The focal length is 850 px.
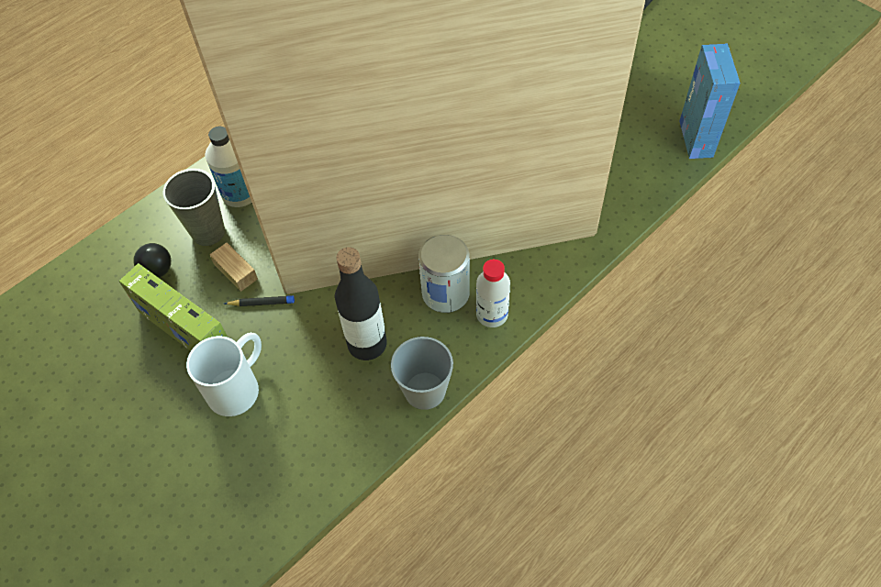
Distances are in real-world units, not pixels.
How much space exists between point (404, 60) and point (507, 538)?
51.80 inches

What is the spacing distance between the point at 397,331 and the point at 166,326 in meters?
0.343

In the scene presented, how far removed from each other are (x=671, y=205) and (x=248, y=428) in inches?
29.90

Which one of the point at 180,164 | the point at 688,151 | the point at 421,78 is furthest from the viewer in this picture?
the point at 180,164

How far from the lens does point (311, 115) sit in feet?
3.373

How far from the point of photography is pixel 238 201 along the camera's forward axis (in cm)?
142.0

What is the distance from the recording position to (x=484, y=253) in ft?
4.451

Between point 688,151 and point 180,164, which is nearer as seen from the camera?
point 688,151

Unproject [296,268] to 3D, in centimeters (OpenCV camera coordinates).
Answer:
(-21.6, -3.8, 128.6)

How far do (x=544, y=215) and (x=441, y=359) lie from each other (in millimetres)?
281

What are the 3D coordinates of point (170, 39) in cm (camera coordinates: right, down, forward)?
(-92.1, -86.5, 291.1)

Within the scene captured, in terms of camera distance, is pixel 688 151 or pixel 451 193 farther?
pixel 688 151

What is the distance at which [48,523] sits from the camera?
115.8 centimetres

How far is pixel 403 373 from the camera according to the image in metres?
1.221

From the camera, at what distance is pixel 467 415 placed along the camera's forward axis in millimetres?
2146

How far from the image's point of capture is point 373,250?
1.289m

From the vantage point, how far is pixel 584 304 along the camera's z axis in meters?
2.305
